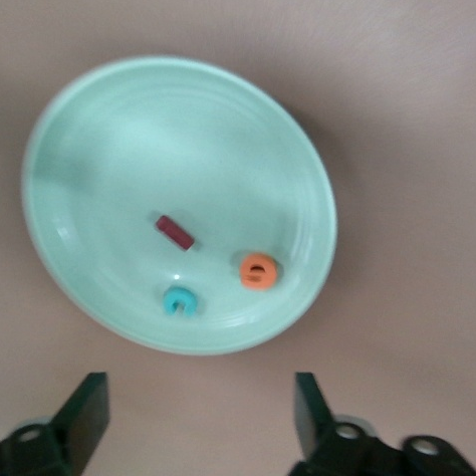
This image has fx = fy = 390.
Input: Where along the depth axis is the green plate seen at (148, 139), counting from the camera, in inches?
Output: Relative to the camera, the green plate seen at (148, 139) sits at a depth of 9.7in.
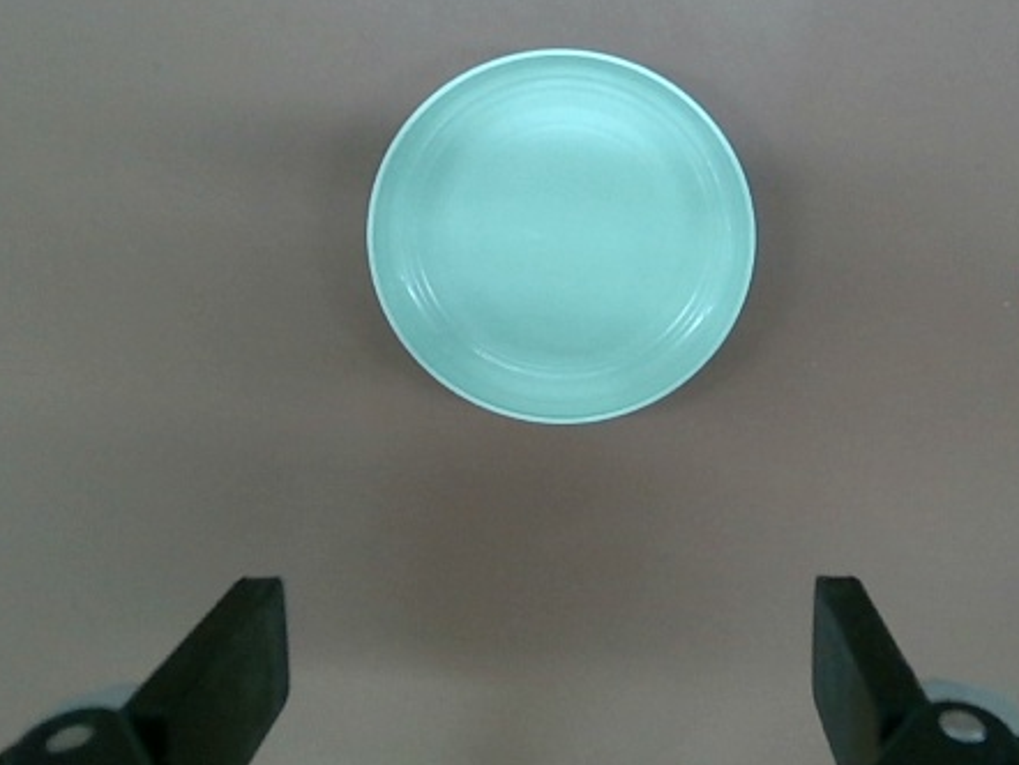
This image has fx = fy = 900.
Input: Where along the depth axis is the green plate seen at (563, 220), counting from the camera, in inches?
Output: Relative to the camera, the green plate seen at (563, 220) sits at a depth of 18.6in.
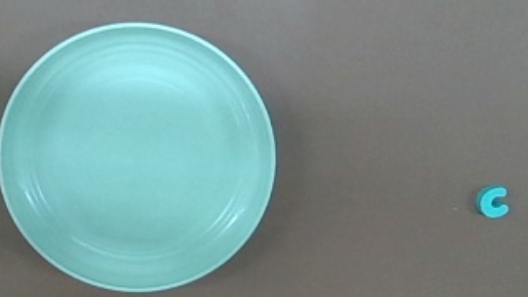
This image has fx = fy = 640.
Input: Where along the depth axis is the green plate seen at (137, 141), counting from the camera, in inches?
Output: Relative to the camera, the green plate seen at (137, 141) sits at a depth of 18.5in.
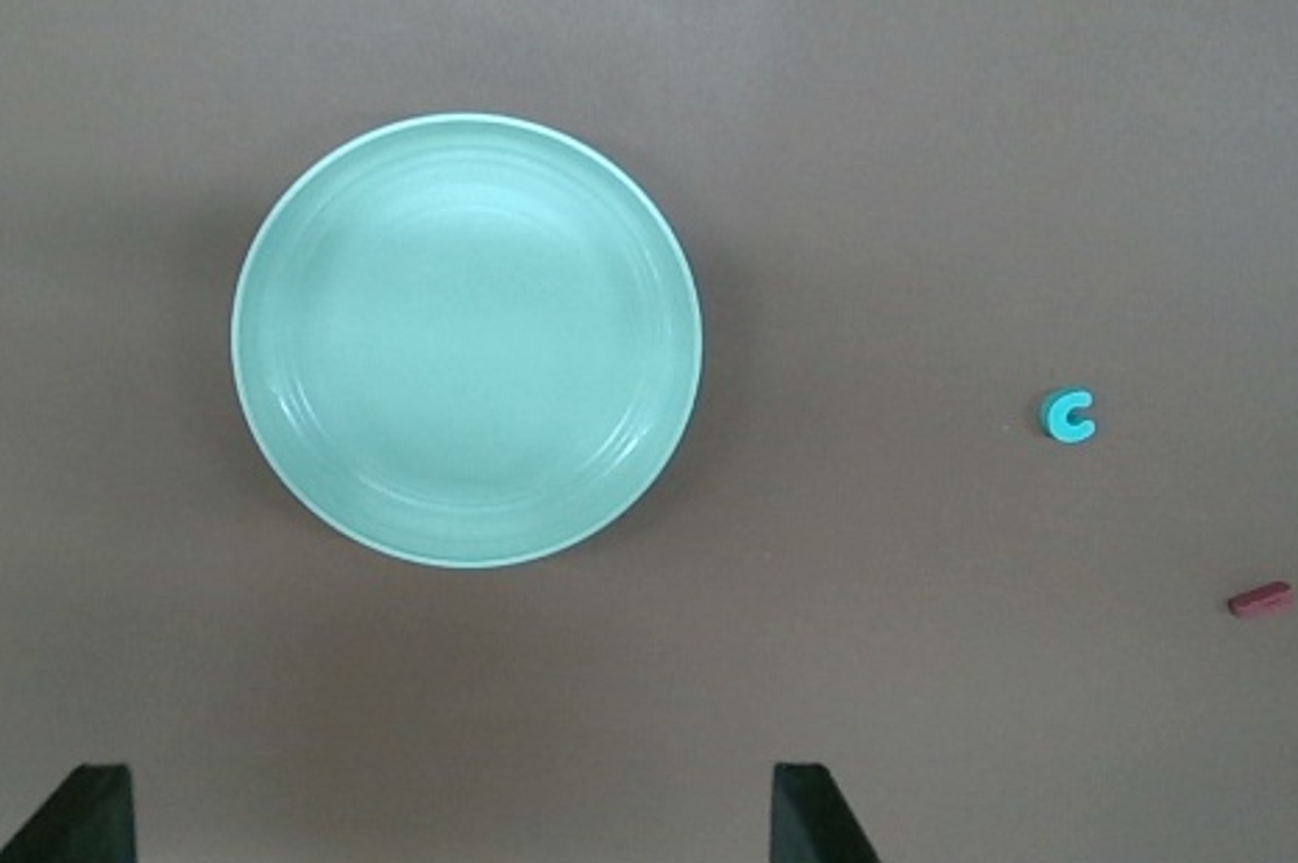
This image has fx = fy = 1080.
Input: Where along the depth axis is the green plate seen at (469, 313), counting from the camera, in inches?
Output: Relative to the camera, the green plate seen at (469, 313) sits at a depth of 18.5in.
